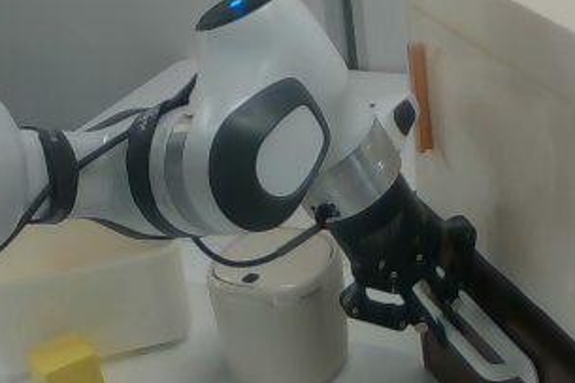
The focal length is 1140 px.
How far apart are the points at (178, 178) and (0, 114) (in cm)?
16.8
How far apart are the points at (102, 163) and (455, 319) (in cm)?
34.1
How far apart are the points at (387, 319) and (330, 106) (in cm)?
21.6
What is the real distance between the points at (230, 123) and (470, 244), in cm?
27.4
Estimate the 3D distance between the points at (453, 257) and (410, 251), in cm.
4.8
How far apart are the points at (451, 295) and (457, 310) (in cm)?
2.2
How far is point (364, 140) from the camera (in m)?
0.855
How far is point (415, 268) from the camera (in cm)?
95.5
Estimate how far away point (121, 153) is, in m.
0.826
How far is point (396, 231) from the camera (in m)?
0.903
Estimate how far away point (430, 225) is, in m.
0.939
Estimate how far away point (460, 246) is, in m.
0.955
